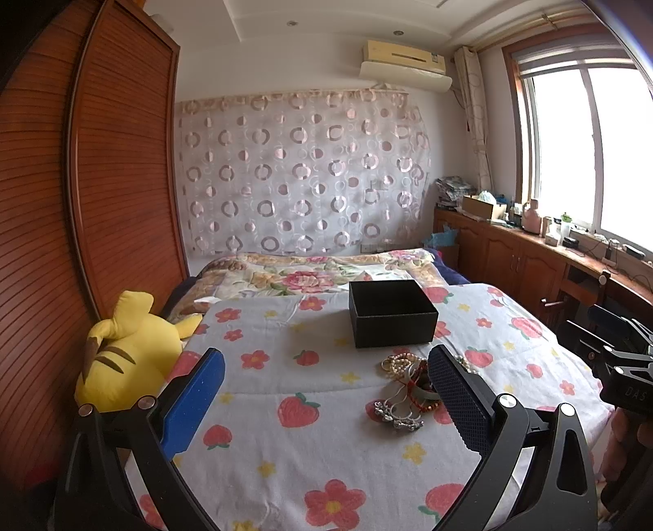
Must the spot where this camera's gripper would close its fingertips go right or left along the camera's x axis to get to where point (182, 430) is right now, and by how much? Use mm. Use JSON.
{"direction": "left", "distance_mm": 49}

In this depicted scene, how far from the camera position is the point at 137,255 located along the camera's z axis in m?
0.809

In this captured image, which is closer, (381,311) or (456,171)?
(381,311)

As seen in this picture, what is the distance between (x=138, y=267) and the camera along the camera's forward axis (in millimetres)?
814

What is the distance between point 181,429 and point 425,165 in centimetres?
250.6

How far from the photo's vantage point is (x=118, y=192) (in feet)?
2.129

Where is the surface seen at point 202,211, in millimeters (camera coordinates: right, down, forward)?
(-1123, -600, 2033)

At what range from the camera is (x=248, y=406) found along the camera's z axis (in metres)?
0.269

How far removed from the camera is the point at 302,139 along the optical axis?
75.34 inches

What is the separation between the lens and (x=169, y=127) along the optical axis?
0.952 m

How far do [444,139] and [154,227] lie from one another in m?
2.500

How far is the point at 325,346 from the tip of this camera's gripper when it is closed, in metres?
0.261

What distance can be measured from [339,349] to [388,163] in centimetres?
209.8

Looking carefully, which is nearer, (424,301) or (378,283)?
(424,301)

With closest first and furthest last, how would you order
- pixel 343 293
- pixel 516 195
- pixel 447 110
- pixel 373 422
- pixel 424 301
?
pixel 373 422 → pixel 424 301 → pixel 343 293 → pixel 516 195 → pixel 447 110

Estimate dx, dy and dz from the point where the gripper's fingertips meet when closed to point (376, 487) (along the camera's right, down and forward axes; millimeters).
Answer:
(48, 161, 40)

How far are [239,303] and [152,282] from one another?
2.373 feet

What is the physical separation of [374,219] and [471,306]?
1881 millimetres

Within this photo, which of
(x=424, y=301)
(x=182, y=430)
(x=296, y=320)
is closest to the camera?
(x=182, y=430)

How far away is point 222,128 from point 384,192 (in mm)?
1574

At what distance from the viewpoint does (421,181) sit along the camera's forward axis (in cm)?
212.8

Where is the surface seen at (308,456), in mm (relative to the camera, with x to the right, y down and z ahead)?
(-18, 181, 208)

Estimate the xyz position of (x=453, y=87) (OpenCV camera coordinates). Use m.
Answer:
(1.293, -1.938, 1.754)

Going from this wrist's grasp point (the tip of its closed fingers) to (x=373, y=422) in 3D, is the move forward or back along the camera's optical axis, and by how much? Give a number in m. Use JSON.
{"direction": "forward", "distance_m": 0.115}

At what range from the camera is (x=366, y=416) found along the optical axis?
0.838 feet

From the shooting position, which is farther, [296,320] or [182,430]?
[296,320]

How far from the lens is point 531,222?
1.292 meters
